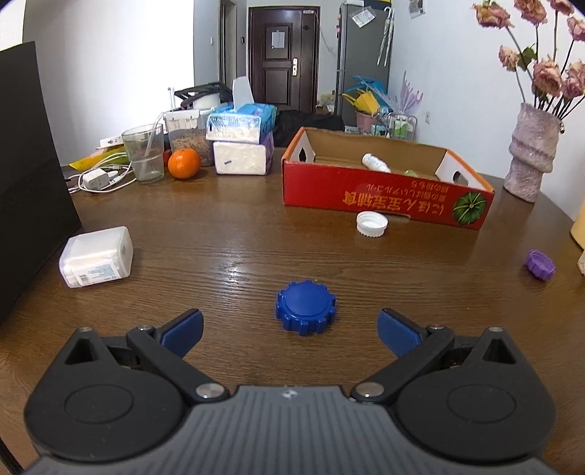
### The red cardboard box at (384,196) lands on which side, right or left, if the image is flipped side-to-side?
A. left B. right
A. left

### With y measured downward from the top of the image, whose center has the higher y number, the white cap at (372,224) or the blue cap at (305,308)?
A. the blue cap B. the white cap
A. the blue cap

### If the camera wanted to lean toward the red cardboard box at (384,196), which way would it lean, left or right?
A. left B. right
B. right

